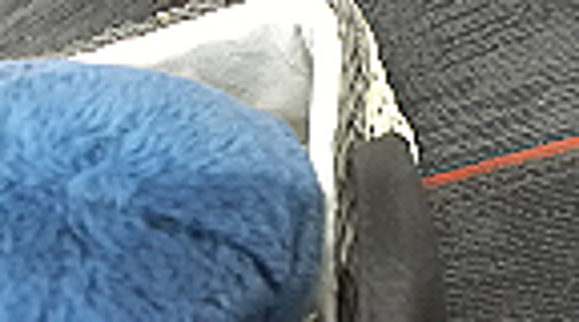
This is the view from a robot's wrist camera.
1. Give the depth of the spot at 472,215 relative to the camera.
About 246 millimeters from the camera.
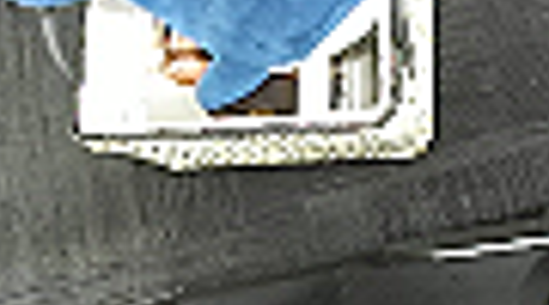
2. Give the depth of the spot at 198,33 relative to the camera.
About 592 millimeters from the camera.
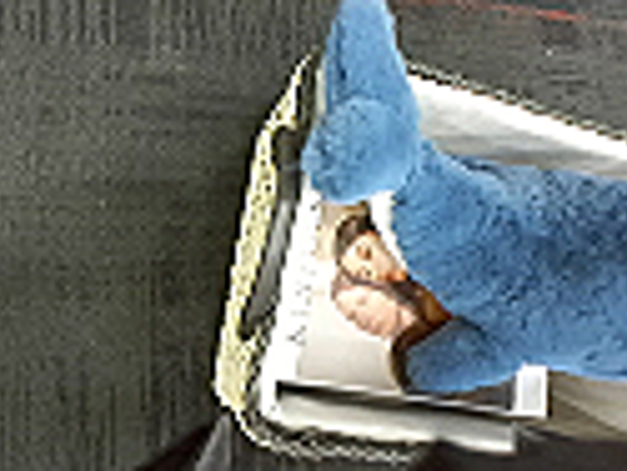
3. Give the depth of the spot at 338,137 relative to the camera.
About 218 millimeters from the camera.
